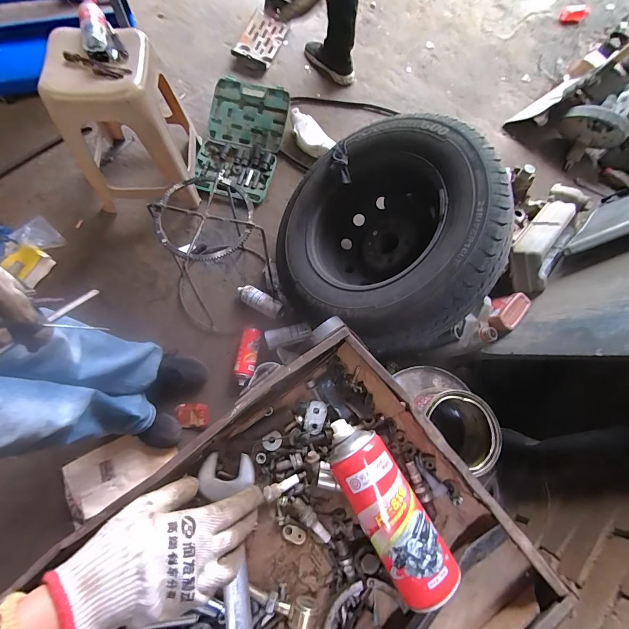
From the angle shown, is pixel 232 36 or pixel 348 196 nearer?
pixel 348 196

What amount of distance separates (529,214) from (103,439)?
1.615m

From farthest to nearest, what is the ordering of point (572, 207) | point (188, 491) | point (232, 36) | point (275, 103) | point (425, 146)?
point (232, 36)
point (275, 103)
point (572, 207)
point (425, 146)
point (188, 491)

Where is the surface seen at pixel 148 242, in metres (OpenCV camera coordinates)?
(-0.615, -0.266, 1.237)

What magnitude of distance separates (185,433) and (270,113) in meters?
1.251

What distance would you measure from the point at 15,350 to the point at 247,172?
1.012 meters

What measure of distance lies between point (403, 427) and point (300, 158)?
125.9cm

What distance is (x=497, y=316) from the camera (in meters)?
0.967

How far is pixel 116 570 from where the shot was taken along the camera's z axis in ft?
0.864

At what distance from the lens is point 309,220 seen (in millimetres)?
1058

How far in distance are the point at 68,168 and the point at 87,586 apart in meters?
1.529

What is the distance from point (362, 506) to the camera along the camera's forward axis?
339mm

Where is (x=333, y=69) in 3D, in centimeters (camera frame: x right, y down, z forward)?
(8.8, -111.3, 151.4)

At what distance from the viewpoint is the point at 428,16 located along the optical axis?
1778 mm

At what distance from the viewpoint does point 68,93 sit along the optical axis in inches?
34.65

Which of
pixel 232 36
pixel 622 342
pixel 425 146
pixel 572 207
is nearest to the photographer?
pixel 622 342

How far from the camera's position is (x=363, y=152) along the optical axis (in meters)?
1.052

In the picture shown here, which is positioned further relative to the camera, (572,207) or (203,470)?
(572,207)

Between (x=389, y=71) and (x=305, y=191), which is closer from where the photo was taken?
(x=305, y=191)

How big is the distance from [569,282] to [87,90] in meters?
1.431

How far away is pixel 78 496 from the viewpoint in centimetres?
95.9

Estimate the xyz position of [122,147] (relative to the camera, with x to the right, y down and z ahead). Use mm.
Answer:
(-772, -672, 1337)

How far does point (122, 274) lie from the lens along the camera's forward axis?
3.954 ft
